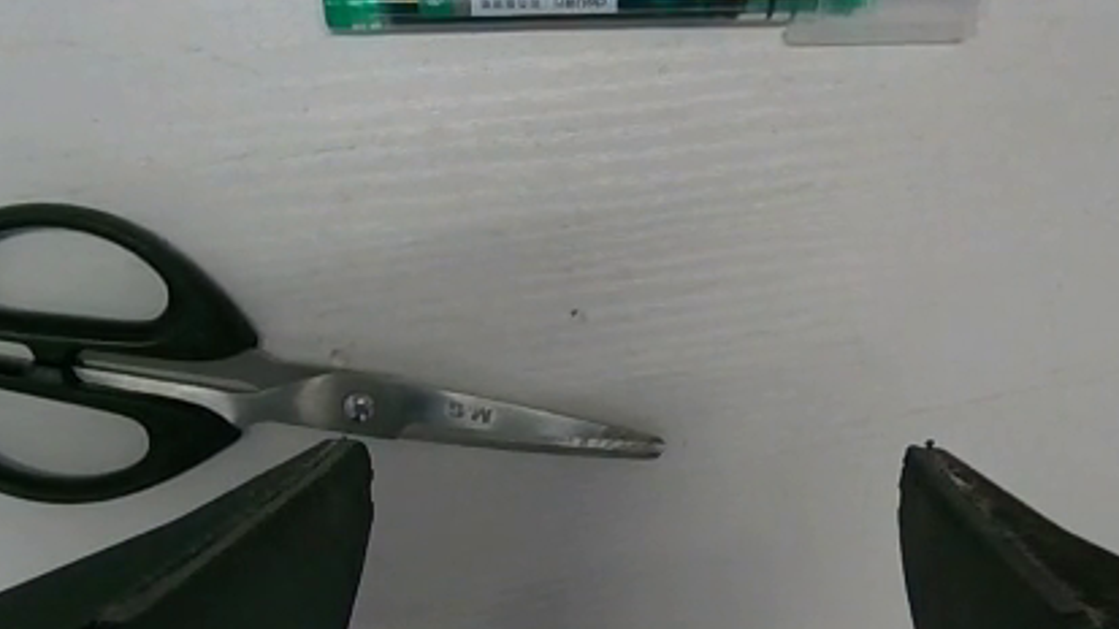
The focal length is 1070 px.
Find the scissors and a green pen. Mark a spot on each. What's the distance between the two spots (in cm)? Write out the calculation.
Scissors: at (185, 372), depth ≈ 22.6 cm
Green pen: at (925, 6), depth ≈ 23.4 cm
Offset across the image ≈ 17.9 cm
Depth offset = 23.4 - 22.6 = 0.8 cm
Total distance = √(offset across the image² + depth offset²) = √(17.9² + 0.8²) = 17.9 cm
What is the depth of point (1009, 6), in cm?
24.5
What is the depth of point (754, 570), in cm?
27.6
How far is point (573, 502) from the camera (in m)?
0.26
